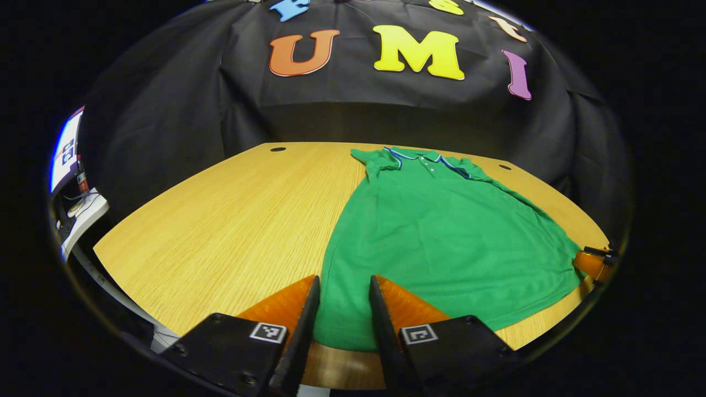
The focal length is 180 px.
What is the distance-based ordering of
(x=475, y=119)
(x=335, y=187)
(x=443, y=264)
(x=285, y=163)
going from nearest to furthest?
(x=443, y=264), (x=335, y=187), (x=285, y=163), (x=475, y=119)

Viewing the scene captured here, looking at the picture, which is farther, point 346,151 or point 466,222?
point 346,151

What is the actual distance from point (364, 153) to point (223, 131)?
638 mm

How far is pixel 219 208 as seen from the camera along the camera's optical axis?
22.1 cm

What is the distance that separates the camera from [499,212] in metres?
0.223

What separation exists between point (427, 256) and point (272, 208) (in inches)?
8.18

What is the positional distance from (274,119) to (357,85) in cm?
34.1

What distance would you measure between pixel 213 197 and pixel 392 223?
12.00 inches

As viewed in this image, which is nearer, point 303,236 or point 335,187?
point 303,236

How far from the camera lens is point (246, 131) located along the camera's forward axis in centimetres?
58.6

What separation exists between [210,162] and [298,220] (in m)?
0.694

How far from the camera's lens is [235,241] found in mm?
168

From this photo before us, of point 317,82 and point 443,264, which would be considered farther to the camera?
point 317,82

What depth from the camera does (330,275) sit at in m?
0.142

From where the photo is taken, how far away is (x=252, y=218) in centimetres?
20.9

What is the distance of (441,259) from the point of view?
15.6 cm

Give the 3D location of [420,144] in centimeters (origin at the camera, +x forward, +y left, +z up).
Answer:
(58.5, -25.1, 23.9)

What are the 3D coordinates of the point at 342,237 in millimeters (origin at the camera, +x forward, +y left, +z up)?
(184, 10, -43)

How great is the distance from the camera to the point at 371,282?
0.128 metres

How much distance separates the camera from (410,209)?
23.3cm

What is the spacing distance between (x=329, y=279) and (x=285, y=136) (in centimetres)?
64.1

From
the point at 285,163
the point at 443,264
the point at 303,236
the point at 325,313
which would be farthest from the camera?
the point at 285,163

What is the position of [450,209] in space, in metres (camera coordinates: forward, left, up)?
(0.232, -0.146, -0.012)
